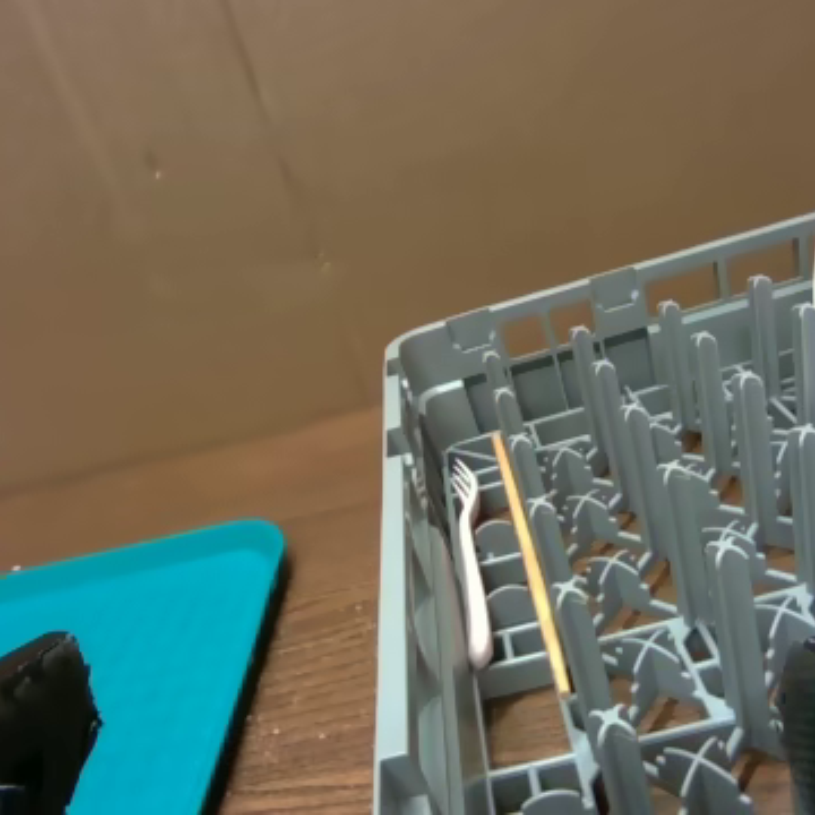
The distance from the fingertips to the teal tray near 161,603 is 16.4 inches.
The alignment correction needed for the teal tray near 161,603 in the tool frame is 6.9 inches left and 9.2 inches down.
